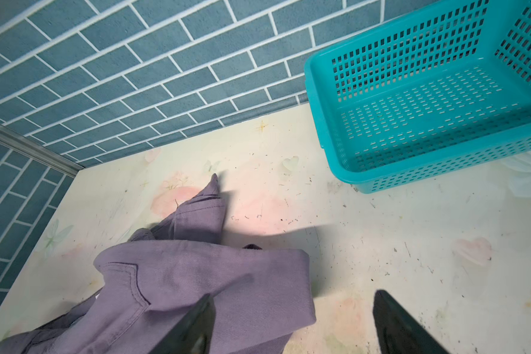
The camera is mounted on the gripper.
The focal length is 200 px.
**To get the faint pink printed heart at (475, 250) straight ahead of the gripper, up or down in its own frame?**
down

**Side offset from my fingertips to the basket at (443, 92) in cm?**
27.9 cm right

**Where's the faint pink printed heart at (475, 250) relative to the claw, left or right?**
right

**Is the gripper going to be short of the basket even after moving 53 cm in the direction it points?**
no

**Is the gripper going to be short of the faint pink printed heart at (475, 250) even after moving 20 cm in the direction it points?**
no

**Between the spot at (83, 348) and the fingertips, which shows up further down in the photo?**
the spot at (83, 348)

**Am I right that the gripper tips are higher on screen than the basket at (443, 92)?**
no

